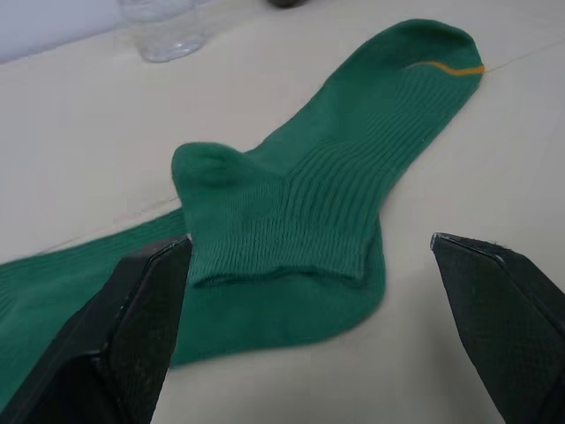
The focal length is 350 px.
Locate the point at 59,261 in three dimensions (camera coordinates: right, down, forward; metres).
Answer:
(-0.116, 0.026, 0.178)

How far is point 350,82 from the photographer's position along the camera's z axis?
0.744 ft

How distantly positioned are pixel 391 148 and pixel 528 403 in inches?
5.54

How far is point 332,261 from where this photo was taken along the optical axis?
0.449 feet

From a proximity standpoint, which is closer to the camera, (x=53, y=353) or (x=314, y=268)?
(x=53, y=353)

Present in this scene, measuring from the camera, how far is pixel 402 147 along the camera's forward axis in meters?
0.186

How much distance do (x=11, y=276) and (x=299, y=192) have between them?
6.02 inches

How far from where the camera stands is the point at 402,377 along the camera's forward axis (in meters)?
0.102

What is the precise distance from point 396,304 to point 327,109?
0.131 metres

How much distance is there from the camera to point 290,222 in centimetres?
15.0

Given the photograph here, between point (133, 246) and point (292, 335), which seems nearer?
point (292, 335)

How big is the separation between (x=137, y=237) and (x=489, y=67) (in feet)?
0.857

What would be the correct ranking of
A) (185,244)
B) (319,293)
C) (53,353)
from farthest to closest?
(319,293) → (185,244) → (53,353)

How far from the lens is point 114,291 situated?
65 mm

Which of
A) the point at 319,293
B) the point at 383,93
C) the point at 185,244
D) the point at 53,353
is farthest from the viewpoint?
the point at 383,93

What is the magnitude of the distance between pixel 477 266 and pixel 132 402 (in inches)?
3.02

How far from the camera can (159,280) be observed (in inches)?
2.92

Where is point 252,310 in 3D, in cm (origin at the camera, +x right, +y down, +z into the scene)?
(-1.1, 3.8, 13.1)

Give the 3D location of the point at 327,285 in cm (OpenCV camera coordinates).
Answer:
(1.8, 2.9, 13.4)

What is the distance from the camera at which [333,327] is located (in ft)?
0.408

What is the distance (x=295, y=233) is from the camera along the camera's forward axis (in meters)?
0.146

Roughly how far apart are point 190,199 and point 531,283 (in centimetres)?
13.6

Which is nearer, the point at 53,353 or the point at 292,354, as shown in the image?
the point at 53,353
